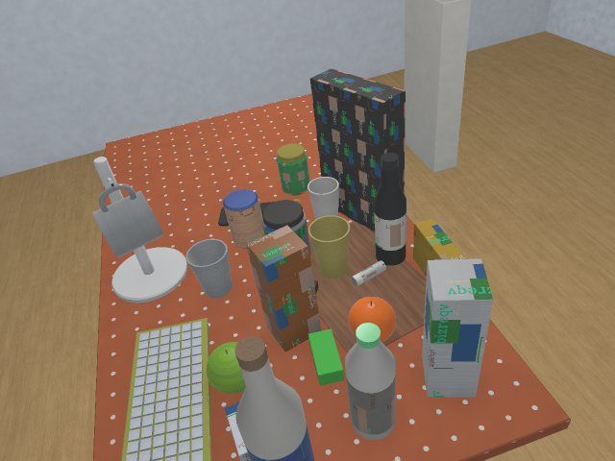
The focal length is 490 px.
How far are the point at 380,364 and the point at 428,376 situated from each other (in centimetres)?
14.2

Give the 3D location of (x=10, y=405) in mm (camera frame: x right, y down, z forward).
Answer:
(-1142, 673, 1891)

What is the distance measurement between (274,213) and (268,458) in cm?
49.4

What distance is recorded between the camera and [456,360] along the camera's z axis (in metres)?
0.69

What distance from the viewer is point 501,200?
251.3cm

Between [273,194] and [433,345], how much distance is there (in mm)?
651

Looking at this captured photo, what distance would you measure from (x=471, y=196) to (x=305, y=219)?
1831 millimetres

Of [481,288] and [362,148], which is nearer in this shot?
[481,288]

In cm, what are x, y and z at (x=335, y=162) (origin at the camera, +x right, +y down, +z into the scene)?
(6.0, -14.3, 103.9)

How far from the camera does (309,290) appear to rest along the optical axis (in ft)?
2.61

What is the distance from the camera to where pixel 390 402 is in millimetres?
663

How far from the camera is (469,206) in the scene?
250.6 centimetres

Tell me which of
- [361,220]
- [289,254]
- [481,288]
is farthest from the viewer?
[361,220]

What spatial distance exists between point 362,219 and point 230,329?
0.37 meters

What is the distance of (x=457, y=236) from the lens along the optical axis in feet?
7.67

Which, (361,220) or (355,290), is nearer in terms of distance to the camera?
(355,290)

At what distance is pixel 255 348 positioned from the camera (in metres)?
0.48

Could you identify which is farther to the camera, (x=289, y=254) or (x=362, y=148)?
(x=362, y=148)

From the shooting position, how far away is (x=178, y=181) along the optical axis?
4.313 feet

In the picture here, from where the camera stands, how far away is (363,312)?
797 millimetres

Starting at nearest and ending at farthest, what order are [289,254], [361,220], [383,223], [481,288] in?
[481,288], [289,254], [383,223], [361,220]

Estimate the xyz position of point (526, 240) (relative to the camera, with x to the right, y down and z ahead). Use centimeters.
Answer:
(100.5, 4.6, 226.5)

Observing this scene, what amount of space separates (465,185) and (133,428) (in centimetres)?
226.3
